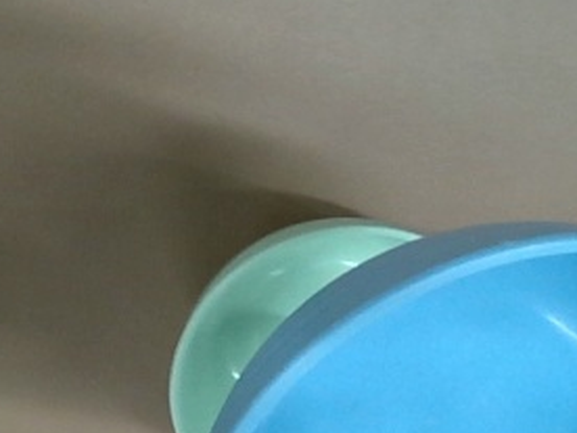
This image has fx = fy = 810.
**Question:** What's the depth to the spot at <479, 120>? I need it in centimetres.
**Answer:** It's about 34.6 cm away.

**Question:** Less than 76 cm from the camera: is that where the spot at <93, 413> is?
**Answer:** Yes.

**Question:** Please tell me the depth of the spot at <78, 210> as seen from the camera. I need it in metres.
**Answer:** I'd say 0.327 m.

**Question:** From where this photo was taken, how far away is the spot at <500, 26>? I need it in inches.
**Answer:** About 13.1 in.

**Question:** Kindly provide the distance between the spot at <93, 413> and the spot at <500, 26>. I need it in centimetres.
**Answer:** It's about 24.1 cm.

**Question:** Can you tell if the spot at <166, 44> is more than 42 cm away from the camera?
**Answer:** No.

